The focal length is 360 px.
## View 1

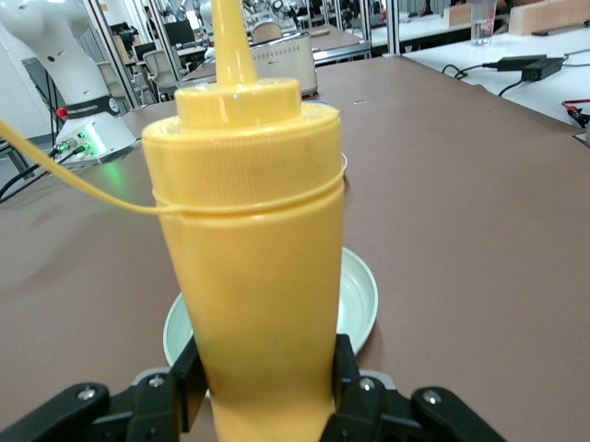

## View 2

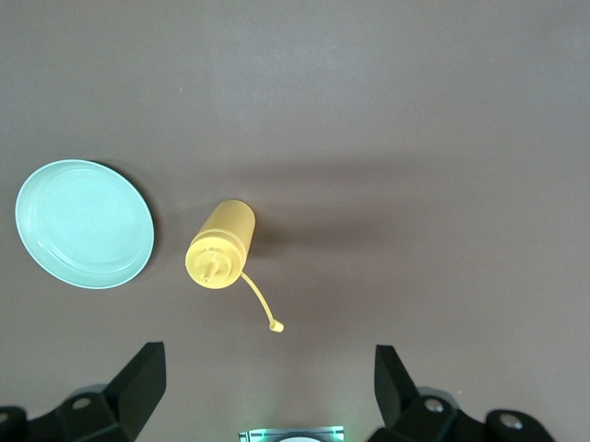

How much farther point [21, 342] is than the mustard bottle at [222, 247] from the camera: 22.7 centimeters.
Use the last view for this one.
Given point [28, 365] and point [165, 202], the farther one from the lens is point [28, 365].
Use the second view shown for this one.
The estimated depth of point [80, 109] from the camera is 48.8 centimeters.
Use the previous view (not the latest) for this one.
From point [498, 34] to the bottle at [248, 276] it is 187.3 centimeters.
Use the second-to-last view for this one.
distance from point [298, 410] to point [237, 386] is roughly 2.1 centimeters
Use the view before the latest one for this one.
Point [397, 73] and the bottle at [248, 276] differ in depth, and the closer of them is the bottle at [248, 276].
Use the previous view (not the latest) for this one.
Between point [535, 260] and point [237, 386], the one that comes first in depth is point [237, 386].
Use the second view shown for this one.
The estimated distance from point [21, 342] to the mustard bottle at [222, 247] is 48.8 centimeters.
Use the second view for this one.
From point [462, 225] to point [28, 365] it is 76.7 centimeters.
